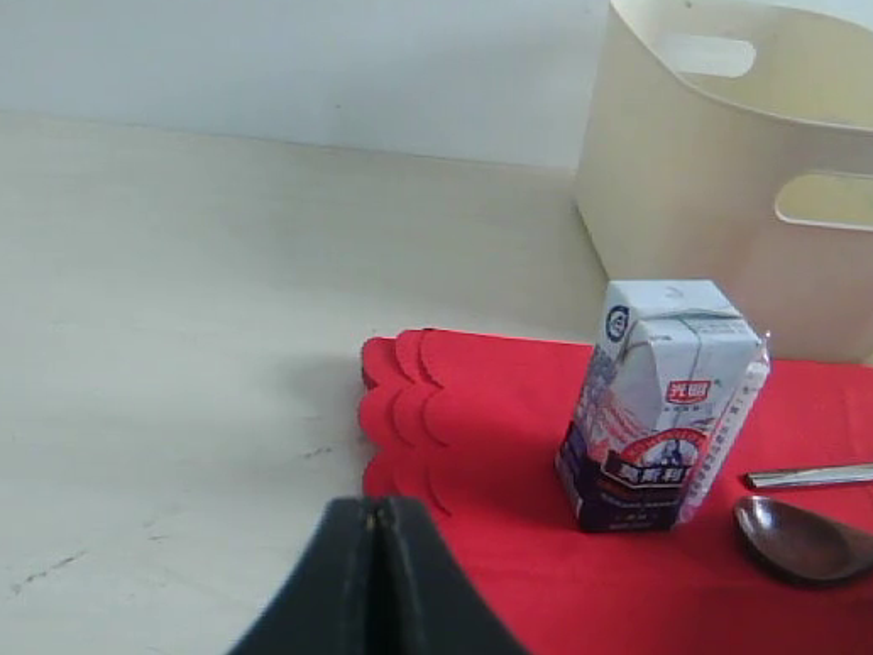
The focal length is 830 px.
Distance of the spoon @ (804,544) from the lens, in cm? 35.1
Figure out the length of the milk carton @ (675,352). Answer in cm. 10.5
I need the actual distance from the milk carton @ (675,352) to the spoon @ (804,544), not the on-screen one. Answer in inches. 4.9
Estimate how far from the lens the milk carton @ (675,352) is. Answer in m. 0.293
